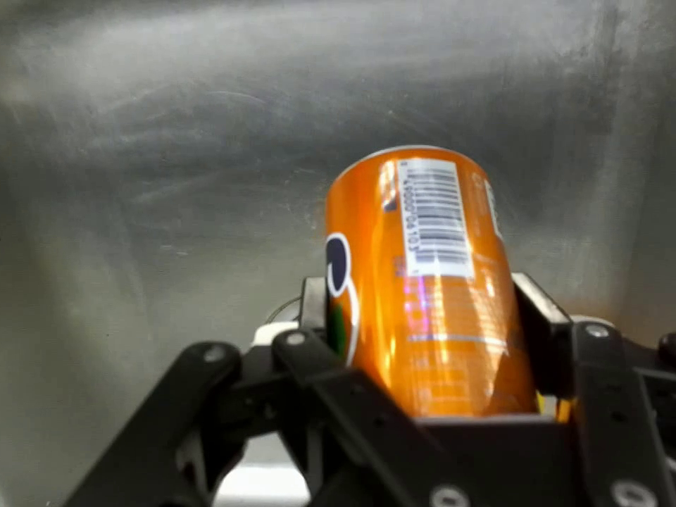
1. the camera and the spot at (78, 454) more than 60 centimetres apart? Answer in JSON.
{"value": false}
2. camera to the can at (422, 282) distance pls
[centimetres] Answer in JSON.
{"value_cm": 13.7}
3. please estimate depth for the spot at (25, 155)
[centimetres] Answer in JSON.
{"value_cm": 29.3}
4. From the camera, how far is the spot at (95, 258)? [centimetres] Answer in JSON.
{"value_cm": 33.9}
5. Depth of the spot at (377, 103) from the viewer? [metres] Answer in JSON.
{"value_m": 0.282}
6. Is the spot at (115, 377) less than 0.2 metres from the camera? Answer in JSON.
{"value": false}
